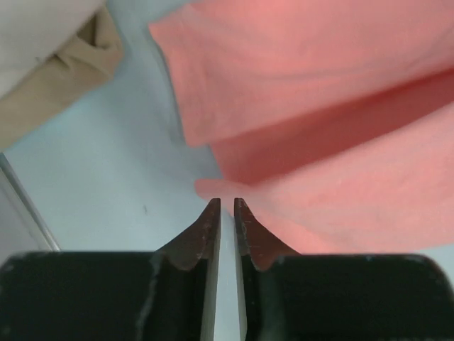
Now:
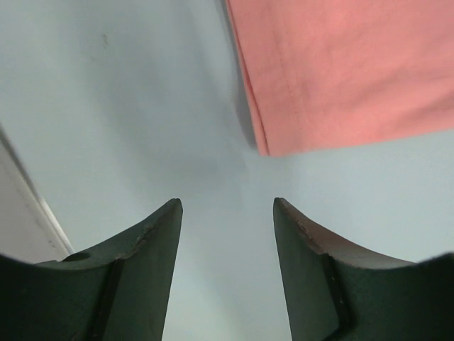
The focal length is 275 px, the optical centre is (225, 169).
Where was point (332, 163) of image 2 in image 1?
hidden
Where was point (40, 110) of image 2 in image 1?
hidden
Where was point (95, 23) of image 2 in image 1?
[138, 200]
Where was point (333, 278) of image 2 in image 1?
on the gripper
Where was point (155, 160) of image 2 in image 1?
hidden
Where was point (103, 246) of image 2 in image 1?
on the gripper
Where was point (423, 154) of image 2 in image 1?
hidden
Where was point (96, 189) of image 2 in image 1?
hidden
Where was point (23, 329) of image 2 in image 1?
on the gripper
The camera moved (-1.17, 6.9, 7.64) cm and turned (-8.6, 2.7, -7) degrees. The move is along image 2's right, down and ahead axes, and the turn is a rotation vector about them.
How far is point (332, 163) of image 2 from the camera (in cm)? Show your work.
In image 1: hidden, so can't triangulate
Estimated depth: about 17.5 cm
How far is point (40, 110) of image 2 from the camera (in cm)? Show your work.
In image 1: hidden, so can't triangulate
Estimated depth: about 19.3 cm
